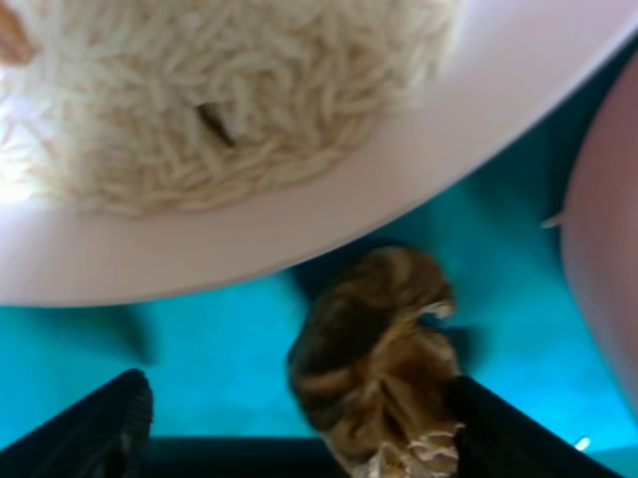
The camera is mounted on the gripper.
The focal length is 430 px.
(1) gripper-frame offset to the plate at (24,254)?
a: left 4.5 cm; down 3.8 cm; back 0.7 cm
b: right 4.5 cm; down 3.8 cm; back 0.7 cm
c: right 4.5 cm; up 3.8 cm; back 0.7 cm
d: left 4.5 cm; up 3.8 cm; back 0.7 cm
Solution: d
(2) Work out how far the gripper fingertips are from the rice at (184,105).
a: 6.4 cm
b: 3.2 cm
c: 25.6 cm
d: 12.8 cm
Solution: a
